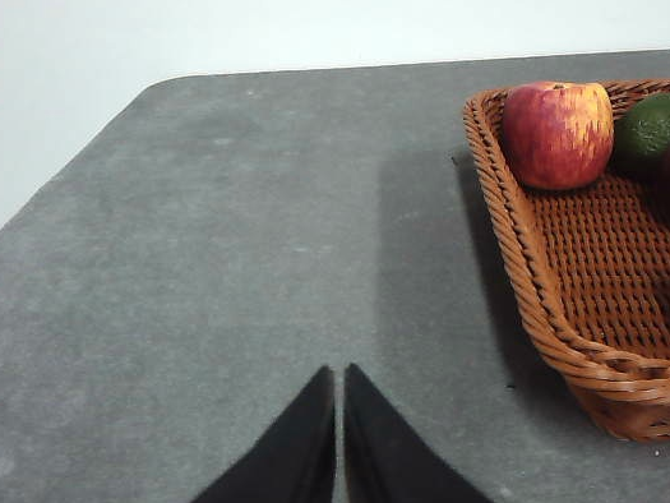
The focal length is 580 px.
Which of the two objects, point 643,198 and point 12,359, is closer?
point 12,359

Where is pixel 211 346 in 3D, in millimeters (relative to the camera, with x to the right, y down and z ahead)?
(-65, 50, 308)

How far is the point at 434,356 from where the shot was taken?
0.29 m

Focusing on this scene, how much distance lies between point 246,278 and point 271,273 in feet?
0.05

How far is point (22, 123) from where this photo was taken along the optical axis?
75.8 cm

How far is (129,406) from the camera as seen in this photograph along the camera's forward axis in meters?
0.28

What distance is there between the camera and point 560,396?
26.3 centimetres

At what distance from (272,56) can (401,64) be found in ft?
0.51

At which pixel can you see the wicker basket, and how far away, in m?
[567, 326], 0.211 m

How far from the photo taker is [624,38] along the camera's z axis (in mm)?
674

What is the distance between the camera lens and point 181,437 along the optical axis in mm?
260

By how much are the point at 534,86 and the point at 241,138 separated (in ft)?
0.90

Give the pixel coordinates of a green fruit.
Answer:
(669, 121)

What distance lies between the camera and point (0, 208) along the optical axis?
0.82 meters

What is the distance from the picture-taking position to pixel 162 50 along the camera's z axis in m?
0.70

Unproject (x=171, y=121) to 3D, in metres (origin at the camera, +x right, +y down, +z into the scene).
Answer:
(-0.169, -0.135, 0.602)

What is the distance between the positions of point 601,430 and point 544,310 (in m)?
0.07

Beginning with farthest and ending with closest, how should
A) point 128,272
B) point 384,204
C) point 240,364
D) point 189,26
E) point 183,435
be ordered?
point 189,26
point 384,204
point 128,272
point 240,364
point 183,435
